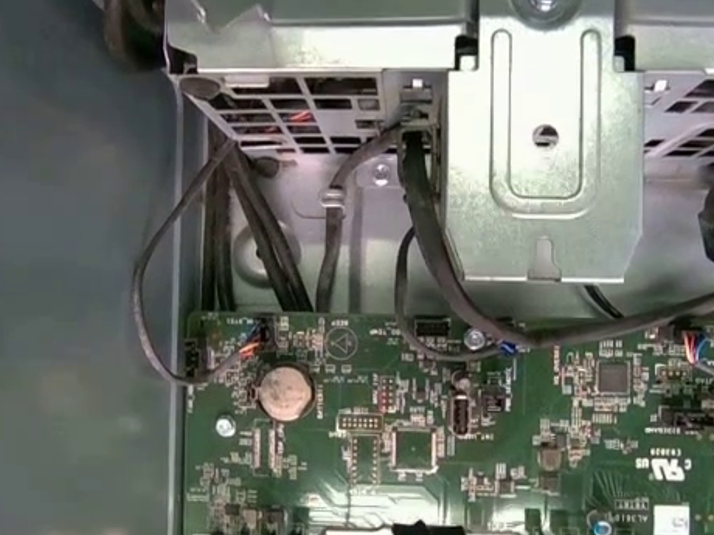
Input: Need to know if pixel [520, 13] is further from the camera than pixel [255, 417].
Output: No
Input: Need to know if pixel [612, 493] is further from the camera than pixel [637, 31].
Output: Yes
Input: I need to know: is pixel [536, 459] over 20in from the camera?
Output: No
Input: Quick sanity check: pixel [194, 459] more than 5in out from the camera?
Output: Yes
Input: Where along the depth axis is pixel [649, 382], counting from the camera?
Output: 8.8in
